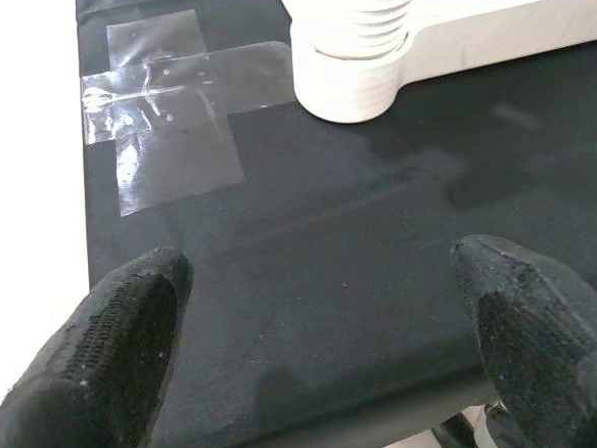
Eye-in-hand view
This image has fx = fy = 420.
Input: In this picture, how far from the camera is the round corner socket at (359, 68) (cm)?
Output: 17.2 cm.
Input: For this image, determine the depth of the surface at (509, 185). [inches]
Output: It's roughly 7.0 in from the lens.
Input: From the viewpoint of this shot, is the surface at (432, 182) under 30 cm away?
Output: yes
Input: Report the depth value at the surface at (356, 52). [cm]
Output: About 16.8 cm from the camera.
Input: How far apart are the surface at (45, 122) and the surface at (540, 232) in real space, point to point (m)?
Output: Best guess: 0.221 m.
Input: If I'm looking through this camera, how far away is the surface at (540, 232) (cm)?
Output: Approximately 16.6 cm.
